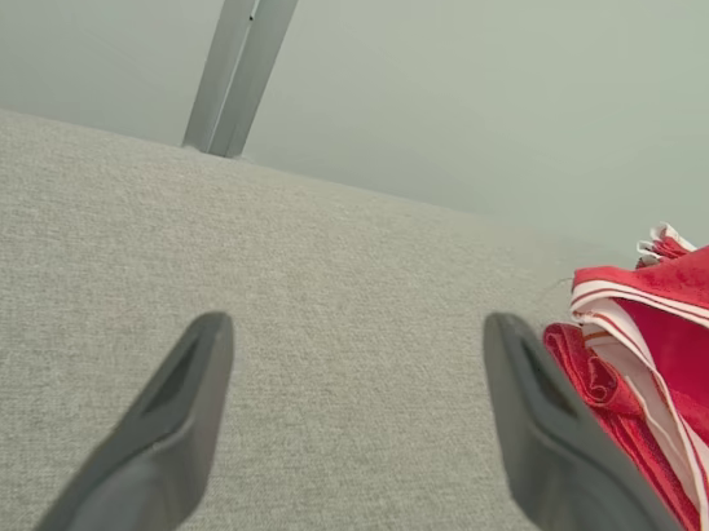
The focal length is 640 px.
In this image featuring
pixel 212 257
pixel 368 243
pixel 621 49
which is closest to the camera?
pixel 212 257

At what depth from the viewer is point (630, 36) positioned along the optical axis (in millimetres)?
868

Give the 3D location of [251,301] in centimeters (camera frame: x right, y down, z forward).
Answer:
(-4.7, 1.7, 28.9)

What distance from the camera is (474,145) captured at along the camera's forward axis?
88.1 cm

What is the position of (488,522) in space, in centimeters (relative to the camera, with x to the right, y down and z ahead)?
(5.2, 9.9, 24.0)

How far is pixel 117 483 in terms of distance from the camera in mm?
70

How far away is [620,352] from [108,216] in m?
0.271

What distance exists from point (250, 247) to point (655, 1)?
76.2 cm

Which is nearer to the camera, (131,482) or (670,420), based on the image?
(131,482)

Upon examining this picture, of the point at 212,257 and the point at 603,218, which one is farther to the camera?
the point at 603,218

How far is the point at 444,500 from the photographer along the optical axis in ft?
0.784

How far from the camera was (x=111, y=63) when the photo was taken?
0.648m

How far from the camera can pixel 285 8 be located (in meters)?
0.695

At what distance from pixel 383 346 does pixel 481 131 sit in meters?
0.632

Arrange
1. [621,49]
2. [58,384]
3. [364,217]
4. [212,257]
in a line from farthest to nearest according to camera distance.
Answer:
[621,49], [364,217], [212,257], [58,384]

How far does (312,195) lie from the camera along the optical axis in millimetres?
443

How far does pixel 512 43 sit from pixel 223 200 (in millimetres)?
577

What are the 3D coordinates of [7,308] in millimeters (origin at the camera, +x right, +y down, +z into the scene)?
(-127, 16, 224)

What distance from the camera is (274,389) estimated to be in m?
0.247

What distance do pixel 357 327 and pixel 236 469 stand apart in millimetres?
115

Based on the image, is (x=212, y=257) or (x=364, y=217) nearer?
(x=212, y=257)

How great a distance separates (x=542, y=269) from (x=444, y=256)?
10.7cm

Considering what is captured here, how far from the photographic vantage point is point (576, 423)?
8.2cm
